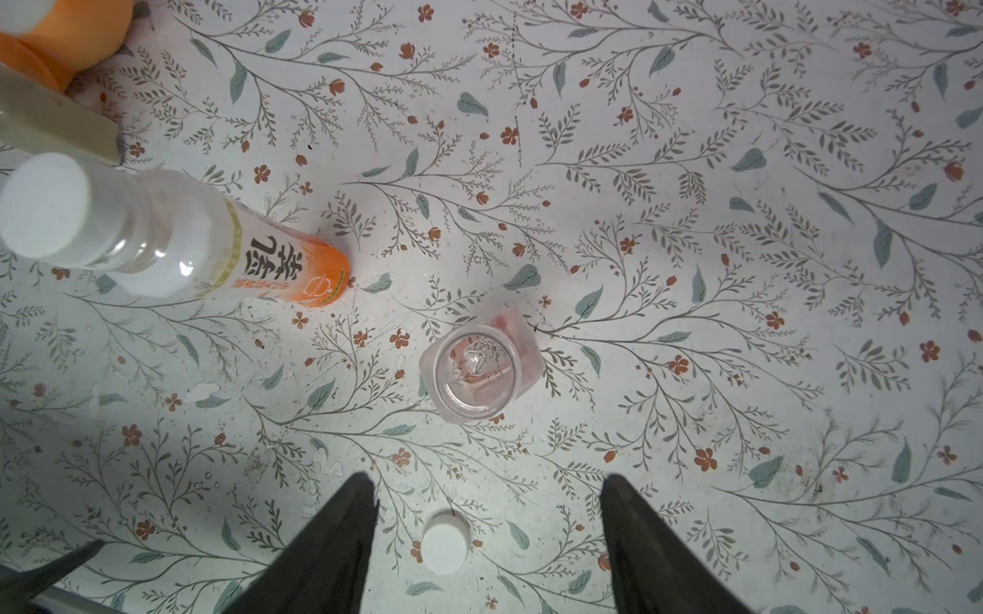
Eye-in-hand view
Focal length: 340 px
width across the white bottle cap at x=445, y=533 ... 3.9 centimetres
distance camera to the white bottle cap at x=445, y=533 ... 28.5 centimetres
